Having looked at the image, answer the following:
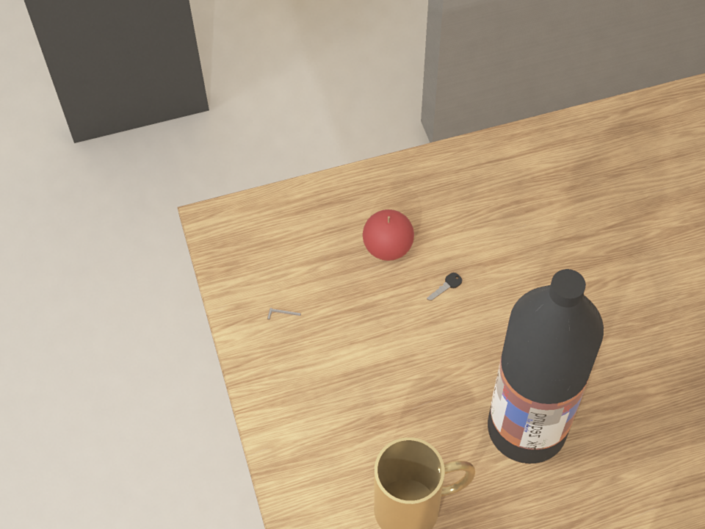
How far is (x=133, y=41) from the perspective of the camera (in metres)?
2.463

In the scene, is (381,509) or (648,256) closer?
(381,509)

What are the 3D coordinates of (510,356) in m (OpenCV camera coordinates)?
(0.150, 0.087, 1.115)

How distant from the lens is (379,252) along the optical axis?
1.375 m

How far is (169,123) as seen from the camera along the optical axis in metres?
2.706

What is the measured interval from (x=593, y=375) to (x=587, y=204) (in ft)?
0.762

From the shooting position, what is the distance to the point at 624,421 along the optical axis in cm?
129.8

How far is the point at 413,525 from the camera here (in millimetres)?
1192

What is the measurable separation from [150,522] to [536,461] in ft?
3.746

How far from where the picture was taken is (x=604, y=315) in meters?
1.367

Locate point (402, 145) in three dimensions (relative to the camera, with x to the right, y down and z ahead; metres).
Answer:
(0.112, -0.268, 2.666)

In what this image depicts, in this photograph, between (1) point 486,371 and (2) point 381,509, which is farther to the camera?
(1) point 486,371

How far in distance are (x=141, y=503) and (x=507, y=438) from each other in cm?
117.4

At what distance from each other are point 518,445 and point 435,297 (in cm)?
22.0

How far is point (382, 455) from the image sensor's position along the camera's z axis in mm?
1169

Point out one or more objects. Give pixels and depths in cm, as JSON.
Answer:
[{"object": "bottle", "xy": [544, 369], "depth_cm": 108.1}, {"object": "key", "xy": [448, 284], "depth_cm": 138.7}]

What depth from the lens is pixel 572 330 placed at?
3.461 ft

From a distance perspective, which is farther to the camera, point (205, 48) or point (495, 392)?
point (205, 48)
